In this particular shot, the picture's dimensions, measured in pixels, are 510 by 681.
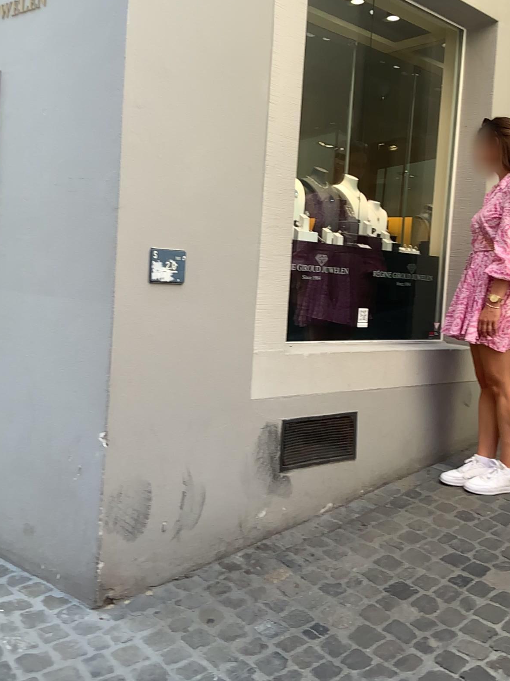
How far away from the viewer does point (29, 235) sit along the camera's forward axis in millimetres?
2571

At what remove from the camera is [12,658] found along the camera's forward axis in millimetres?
2089

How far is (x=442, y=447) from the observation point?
11.9ft

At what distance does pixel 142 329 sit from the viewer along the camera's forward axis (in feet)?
7.82

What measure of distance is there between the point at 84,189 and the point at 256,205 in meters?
0.66

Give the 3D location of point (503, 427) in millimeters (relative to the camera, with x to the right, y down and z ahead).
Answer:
(1178, 410, 3280)

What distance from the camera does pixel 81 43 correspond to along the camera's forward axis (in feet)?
7.79

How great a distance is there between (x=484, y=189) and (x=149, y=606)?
2.60 m

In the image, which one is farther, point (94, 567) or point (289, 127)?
point (289, 127)

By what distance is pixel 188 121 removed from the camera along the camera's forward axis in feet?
7.92

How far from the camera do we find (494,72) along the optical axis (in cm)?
358

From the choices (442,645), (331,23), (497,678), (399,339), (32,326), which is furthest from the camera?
(331,23)

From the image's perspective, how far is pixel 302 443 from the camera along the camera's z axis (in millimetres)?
2968

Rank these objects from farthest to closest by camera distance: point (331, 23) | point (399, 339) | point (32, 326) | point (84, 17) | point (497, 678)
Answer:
point (331, 23) → point (399, 339) → point (32, 326) → point (84, 17) → point (497, 678)

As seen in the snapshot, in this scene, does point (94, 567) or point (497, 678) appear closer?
point (497, 678)

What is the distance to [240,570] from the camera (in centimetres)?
260

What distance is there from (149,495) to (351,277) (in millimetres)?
1606

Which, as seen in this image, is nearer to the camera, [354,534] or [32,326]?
[32,326]

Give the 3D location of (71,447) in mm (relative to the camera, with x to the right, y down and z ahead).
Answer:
(-632, 365, 2432)

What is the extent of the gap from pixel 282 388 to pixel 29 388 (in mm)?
978

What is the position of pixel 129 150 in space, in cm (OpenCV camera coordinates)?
(-41, -62, 228)

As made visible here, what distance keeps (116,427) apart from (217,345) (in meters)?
0.49

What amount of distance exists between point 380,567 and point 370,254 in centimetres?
164
